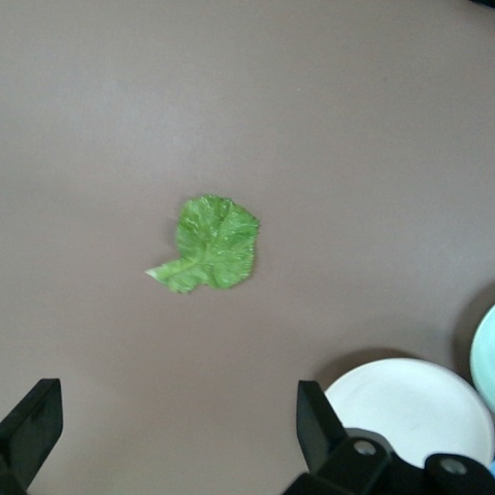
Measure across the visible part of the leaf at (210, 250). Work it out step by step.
Physical size ≈ 14.1 cm
Endpoints: (187, 292), (236, 204)
Size in pixels = sqrt((236 - 187)^2 + (292 - 204)^2) = 101 px
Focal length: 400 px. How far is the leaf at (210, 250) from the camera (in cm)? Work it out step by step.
Distance from the camera = focal length * physical size / size in pixels = 400 * 14.1 / 101 = 55.8 cm
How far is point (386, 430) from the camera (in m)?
0.527
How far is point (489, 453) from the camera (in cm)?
49.5
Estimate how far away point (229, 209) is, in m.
0.538
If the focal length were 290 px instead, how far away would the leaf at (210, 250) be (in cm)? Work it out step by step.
Distance from the camera = focal length * physical size / size in pixels = 290 * 14.1 / 101 = 40.5 cm
